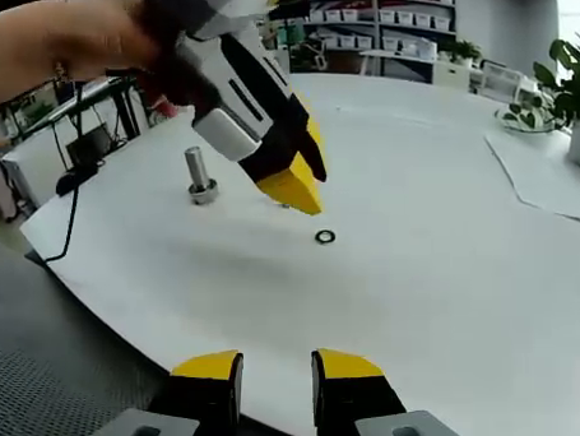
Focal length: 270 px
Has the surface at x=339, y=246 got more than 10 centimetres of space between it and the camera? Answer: yes
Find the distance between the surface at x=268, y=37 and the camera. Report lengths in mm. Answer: 3824 millimetres
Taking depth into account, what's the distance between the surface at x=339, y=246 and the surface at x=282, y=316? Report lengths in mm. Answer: 87 millimetres
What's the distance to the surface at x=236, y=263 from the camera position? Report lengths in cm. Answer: 23.6 centimetres
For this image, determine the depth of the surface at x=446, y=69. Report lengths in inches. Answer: 80.8 inches
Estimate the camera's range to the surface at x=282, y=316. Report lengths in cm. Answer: 18.8 centimetres
